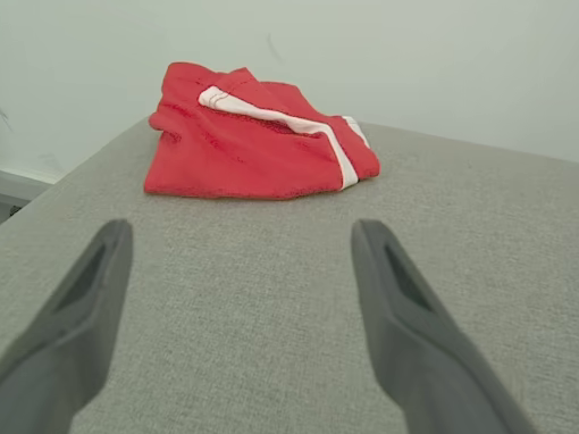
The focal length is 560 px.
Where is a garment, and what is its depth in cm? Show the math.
Pixel: (249, 145)
Edge pixels: (151, 126), (369, 147)
Size in the image = √((369 - 151)² + (147 - 126)²) = 219 px
Actual size ≈ 17.1 cm
Distance from the camera = focal length × actual size / size in the image = 560 × 17.1 / 219 = 43.7 cm
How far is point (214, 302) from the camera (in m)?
0.305
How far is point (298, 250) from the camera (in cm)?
34.0
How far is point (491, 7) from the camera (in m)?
0.623
